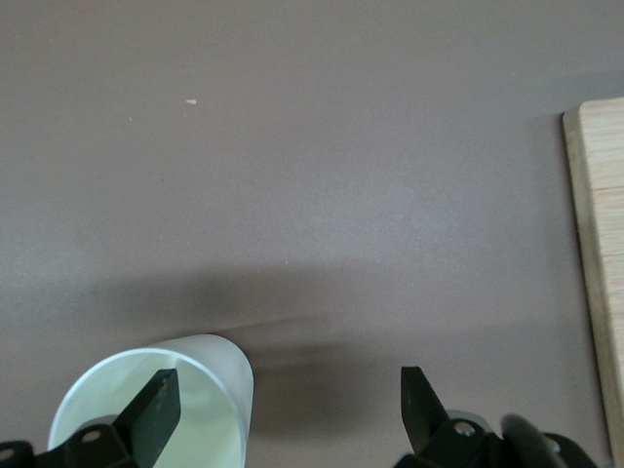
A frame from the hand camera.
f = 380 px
Is the cup sitting left or right of the fingertips?
A. right B. left
B.
Please give the horizontal and the vertical move that line up the jaws with the wooden cutting board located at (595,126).
A. right 6.9 inches / up 4.6 inches B. right 6.9 inches / down 4.6 inches C. left 6.9 inches / down 4.6 inches D. left 6.9 inches / up 4.6 inches
A.
If the hand keeps moving straight where it points, how far until the fingertips are level with the wooden cutting board?
A. 1.8 inches B. 2.6 inches
B.
